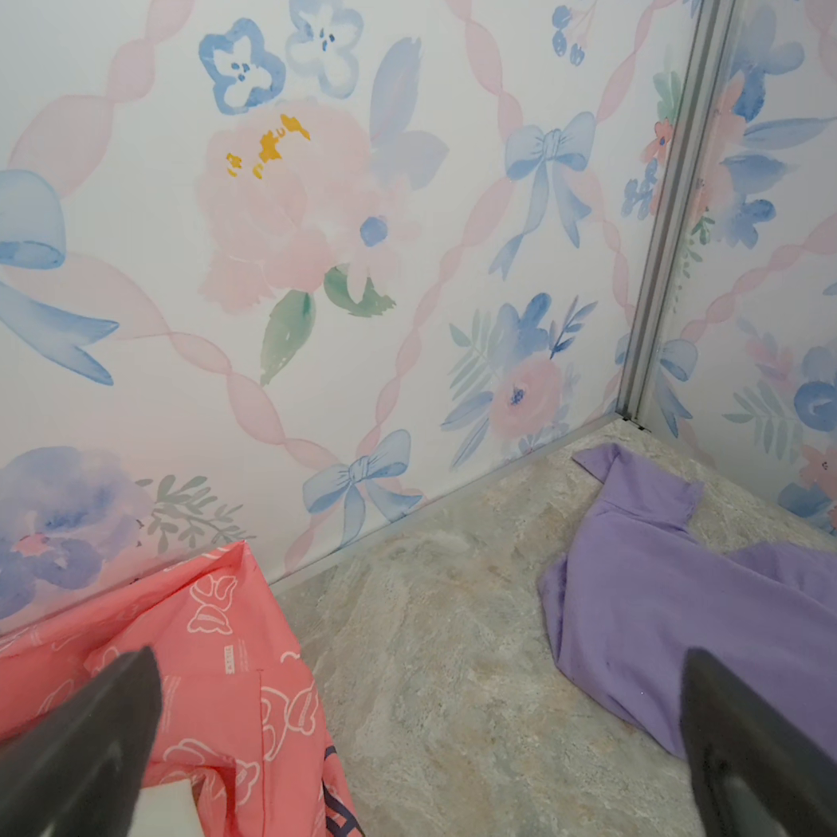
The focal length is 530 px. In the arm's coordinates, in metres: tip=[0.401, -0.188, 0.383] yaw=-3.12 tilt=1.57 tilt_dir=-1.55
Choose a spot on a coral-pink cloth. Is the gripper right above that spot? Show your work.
Coral-pink cloth: at (243, 735)
Where the gripper would land: below the image
Gap right in the image ≈ -0.104 m
Gap up in the image ≈ 0.143 m
Image right, in the arm's axes = (cos(yaw), sin(yaw)) = (cos(-3.12), sin(-3.12)) = (-1.000, -0.022)
Image up, in the arm's axes = (-sin(yaw), cos(yaw)) = (0.022, -1.000)
Move = gap right × image right + gap up × image up = -0.104 × (-1.000, -0.022) + 0.143 × (0.022, -1.000) = (0.107, -0.141) m
Target = tip + move = (0.401, -0.188) + (0.107, -0.141) = (0.508, -0.329) m
Length of the move = √(0.107² + (-0.141)²) = 0.177 m
Lined up (within 0.02 m)? 0.177 ≥ 0.02, so no
